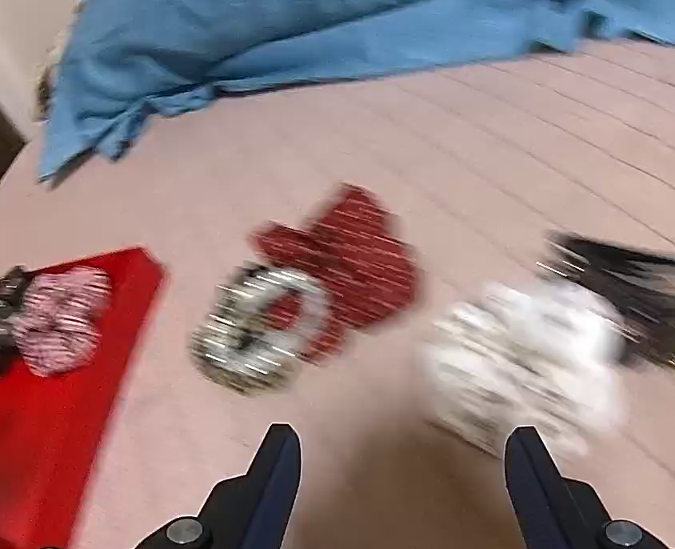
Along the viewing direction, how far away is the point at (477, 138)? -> approx. 32.2 centimetres
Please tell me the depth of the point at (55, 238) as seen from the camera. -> approx. 49.9 centimetres
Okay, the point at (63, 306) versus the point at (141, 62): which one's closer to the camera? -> the point at (63, 306)
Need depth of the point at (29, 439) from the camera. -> approx. 30.1 centimetres
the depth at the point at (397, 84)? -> approx. 41.1 centimetres
